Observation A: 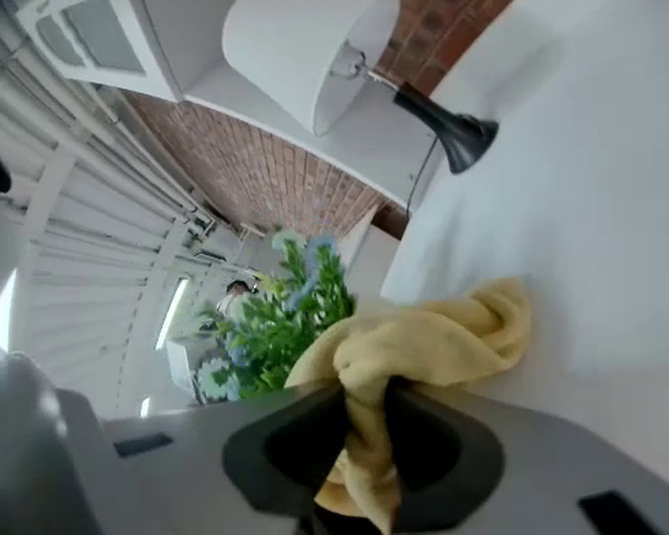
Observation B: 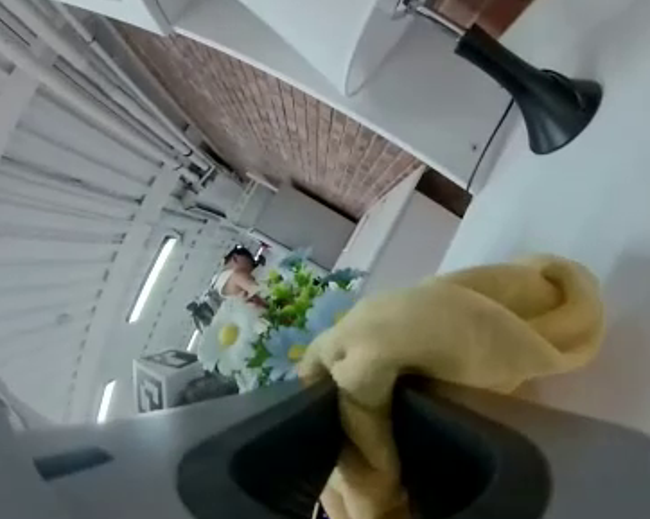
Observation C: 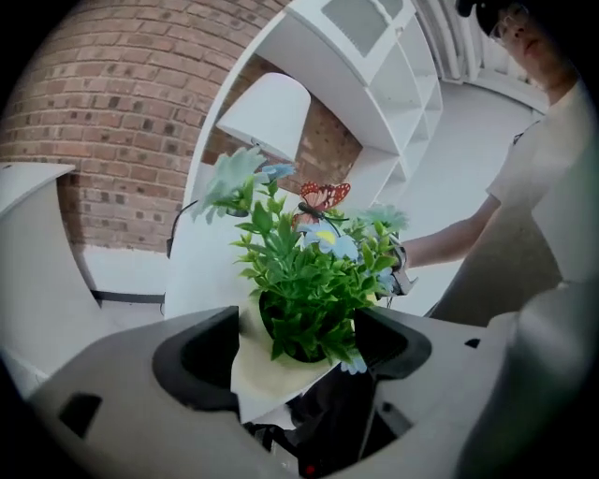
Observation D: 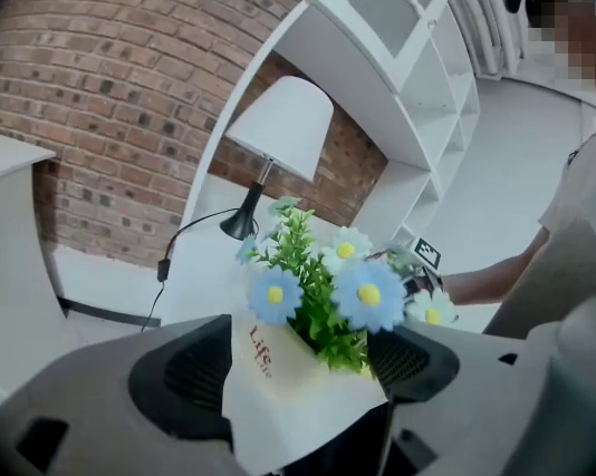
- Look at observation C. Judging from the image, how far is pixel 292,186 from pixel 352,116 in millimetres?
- approx. 440 mm
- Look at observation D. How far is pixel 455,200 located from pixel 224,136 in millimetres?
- approx. 1101 mm
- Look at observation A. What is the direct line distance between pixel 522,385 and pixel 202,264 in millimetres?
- approx. 4581 mm
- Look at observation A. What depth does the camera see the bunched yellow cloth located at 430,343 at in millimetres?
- approx. 87 mm
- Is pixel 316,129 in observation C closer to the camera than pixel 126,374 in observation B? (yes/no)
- yes
